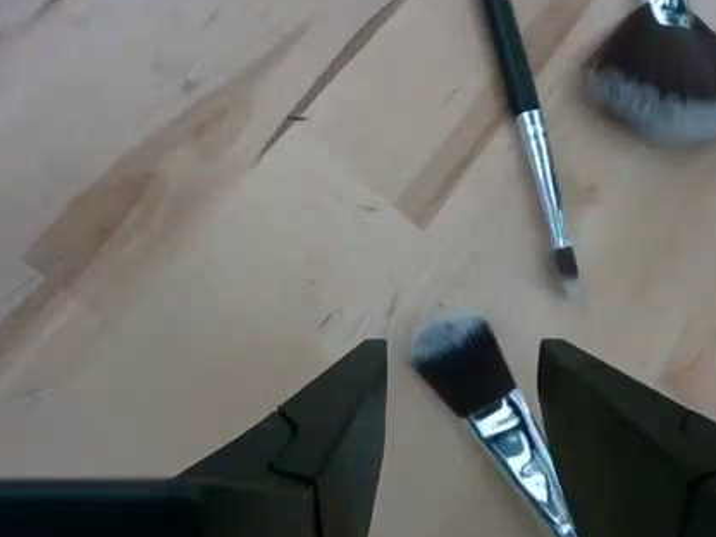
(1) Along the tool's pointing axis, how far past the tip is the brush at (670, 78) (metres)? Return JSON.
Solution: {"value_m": 0.084}
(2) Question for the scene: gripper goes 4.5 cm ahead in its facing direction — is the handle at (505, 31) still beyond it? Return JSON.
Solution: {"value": true}
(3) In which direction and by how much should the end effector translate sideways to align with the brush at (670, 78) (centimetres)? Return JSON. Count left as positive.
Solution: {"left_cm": -6.8}
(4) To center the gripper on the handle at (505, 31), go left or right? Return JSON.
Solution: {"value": "right"}
